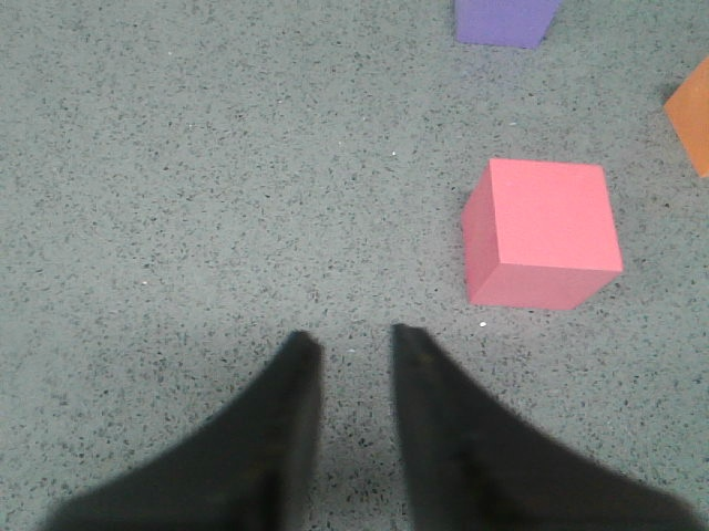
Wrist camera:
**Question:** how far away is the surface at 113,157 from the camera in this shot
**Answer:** 33.2 centimetres.

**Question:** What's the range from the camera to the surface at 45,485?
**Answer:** 25.3 centimetres.

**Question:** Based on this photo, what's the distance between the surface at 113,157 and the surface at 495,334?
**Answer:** 24.8 centimetres.

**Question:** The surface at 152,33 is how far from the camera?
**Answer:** 37.7 centimetres.

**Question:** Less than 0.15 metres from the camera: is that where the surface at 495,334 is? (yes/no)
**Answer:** No.

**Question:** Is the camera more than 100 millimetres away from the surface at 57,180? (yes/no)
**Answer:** Yes.

